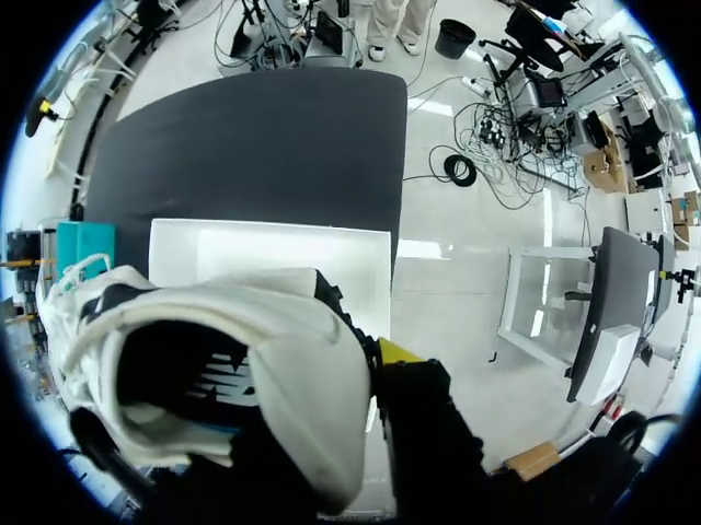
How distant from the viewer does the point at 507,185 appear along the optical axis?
1.167 meters

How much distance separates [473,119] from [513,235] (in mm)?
779

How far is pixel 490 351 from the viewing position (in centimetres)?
121.9

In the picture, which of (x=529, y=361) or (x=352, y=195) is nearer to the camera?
(x=352, y=195)

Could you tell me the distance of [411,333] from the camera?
120.4cm

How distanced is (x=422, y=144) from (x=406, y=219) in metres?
0.451

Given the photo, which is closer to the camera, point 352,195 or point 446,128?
point 352,195

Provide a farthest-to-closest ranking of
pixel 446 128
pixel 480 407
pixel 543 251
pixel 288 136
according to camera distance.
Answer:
pixel 480 407
pixel 446 128
pixel 543 251
pixel 288 136

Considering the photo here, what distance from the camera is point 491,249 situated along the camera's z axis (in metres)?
1.190

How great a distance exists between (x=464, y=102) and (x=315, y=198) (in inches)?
55.45

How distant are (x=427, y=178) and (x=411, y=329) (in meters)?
0.835

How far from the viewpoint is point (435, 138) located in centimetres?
115.4

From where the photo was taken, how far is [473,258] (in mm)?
1192

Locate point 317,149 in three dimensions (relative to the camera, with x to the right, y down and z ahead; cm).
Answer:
(-7.3, -20.7, 40.1)

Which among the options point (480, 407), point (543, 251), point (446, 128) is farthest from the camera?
point (480, 407)

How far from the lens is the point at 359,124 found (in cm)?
40.0

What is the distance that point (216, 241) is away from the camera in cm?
36.8

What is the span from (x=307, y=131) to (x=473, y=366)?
1519 millimetres

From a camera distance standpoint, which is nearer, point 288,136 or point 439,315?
point 288,136

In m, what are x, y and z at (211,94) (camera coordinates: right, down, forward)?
(-0.368, -0.419, 0.392)

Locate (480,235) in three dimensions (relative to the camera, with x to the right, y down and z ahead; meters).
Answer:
(0.717, -0.127, 1.186)

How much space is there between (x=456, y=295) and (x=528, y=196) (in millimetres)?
848

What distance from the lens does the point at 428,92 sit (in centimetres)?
113.4
